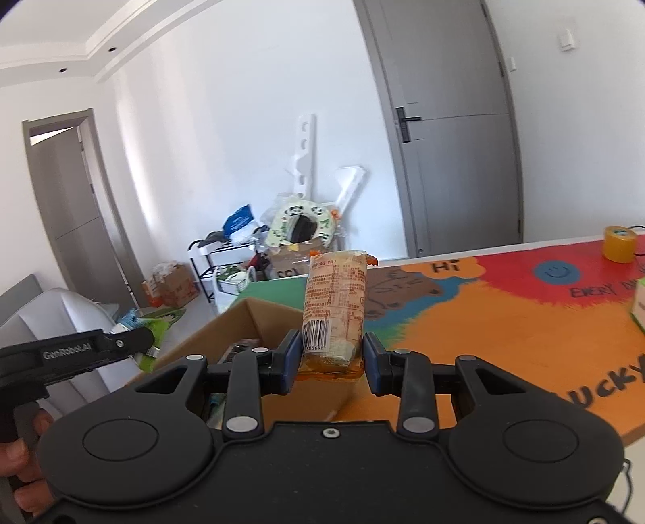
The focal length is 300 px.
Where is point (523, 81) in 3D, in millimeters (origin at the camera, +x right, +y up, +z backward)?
(1081, 1032, -1193)

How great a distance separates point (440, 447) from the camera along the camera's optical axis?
4.9 cm

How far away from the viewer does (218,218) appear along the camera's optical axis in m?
2.198

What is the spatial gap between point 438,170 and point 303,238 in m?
0.953

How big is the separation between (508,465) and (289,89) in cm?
205.1

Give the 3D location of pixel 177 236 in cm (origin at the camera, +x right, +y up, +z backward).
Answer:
(-131.5, 25.7, -236.0)

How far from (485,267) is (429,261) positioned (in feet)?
0.378

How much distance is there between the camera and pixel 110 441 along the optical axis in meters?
0.041

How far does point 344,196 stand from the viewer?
1.835 m

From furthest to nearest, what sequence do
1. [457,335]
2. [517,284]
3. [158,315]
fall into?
[158,315] → [517,284] → [457,335]

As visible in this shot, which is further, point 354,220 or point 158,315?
point 158,315

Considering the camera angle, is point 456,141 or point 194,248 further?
point 194,248

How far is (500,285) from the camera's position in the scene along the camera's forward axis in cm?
43.3

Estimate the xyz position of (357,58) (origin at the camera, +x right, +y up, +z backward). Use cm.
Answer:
(16.7, 128.1, -154.3)

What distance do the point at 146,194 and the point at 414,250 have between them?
2.255 metres

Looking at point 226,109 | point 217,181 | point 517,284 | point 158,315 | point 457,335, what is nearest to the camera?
point 457,335

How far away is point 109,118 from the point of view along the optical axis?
6.354 ft

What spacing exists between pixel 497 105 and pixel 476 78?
217 mm

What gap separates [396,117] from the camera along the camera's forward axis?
65.67 inches

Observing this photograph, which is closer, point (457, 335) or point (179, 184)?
point (457, 335)

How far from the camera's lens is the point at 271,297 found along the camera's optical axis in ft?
1.931

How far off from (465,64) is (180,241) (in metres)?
2.547

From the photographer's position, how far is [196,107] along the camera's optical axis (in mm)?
1836
